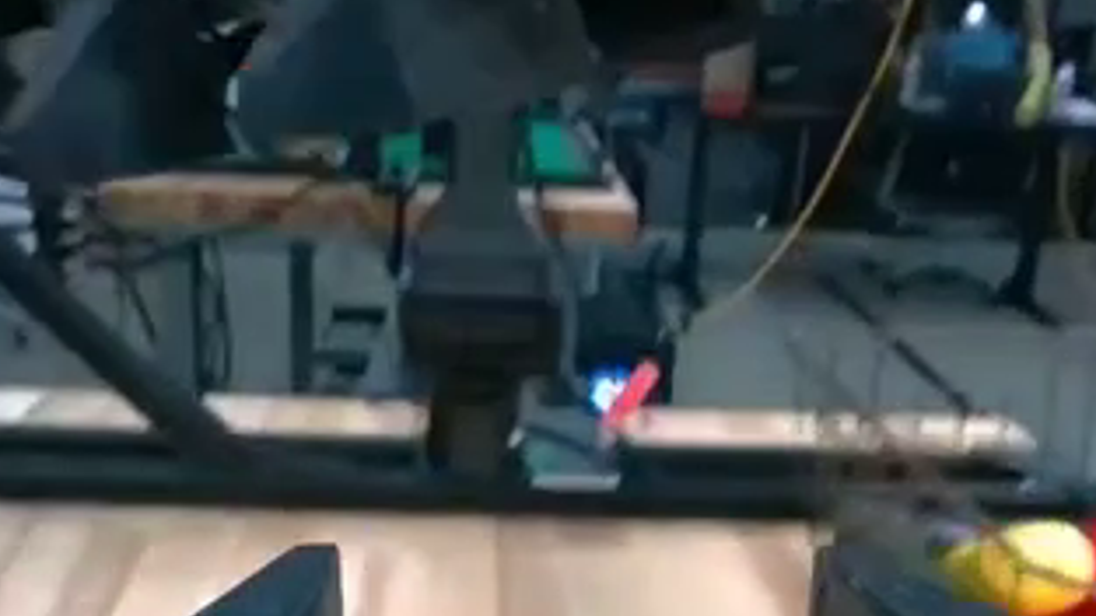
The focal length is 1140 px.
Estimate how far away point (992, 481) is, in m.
0.702
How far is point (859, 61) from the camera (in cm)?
414.5
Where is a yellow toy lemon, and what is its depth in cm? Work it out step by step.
Pixel: (1020, 565)
Opposite edges: (943, 570), (1094, 570)
Size in the image = 1094 - 943 = 151 px
Actual size ≈ 6.5 cm
Distance from the camera = focal length * actual size / size in the image = 1140 * 6.5 / 151 = 49.1 cm
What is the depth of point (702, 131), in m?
3.974
